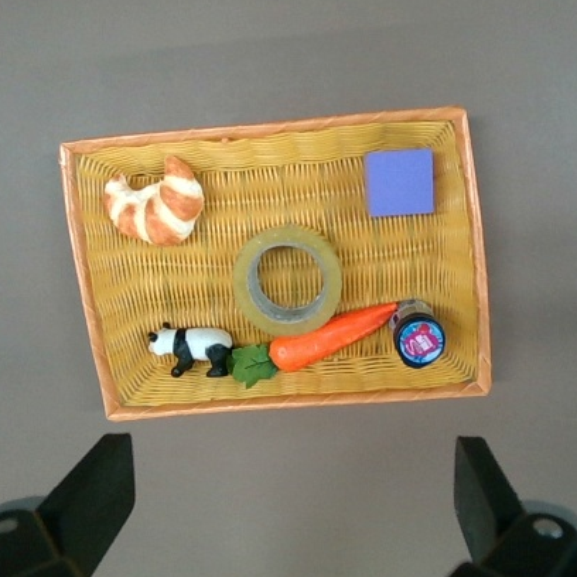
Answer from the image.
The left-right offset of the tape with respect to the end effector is 0.047 m to the left.
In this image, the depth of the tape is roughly 0.556 m.
